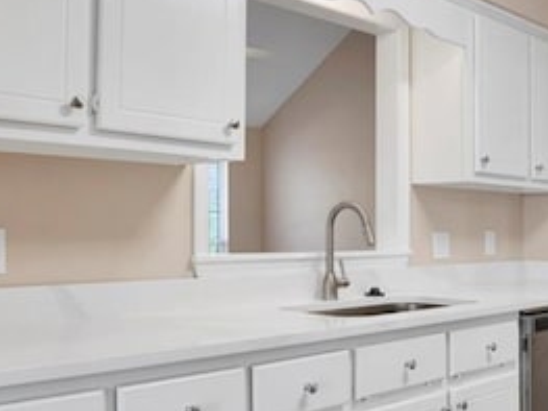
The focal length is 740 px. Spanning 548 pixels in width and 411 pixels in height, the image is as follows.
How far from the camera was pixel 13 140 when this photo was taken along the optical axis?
5.89ft

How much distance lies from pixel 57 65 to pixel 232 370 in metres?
0.83

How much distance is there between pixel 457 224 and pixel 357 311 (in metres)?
1.00

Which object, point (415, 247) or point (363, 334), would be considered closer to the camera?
point (363, 334)

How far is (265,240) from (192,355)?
2621 millimetres

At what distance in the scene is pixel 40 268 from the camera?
2.06 meters

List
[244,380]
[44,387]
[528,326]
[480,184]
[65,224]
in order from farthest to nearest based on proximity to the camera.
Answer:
[480,184]
[528,326]
[65,224]
[244,380]
[44,387]

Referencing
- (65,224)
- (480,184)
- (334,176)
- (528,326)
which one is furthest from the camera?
(334,176)

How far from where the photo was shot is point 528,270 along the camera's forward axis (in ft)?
12.5

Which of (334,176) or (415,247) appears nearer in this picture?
(415,247)

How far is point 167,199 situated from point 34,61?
66cm

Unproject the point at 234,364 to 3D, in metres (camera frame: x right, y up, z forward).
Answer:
(-0.09, -0.38, 1.74)

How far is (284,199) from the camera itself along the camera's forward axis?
13.7ft

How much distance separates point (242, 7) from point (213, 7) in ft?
0.35

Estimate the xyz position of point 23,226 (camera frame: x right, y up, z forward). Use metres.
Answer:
(-0.65, -0.06, 2.05)

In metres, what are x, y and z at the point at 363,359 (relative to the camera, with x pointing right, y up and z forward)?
(0.26, -0.44, 2.04)

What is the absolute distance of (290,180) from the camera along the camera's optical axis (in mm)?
4147

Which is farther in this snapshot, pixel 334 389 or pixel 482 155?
pixel 482 155

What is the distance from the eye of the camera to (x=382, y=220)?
10.5 ft

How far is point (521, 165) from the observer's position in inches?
129

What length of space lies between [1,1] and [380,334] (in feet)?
4.17

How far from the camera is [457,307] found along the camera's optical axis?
237 centimetres

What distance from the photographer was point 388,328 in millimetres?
2086
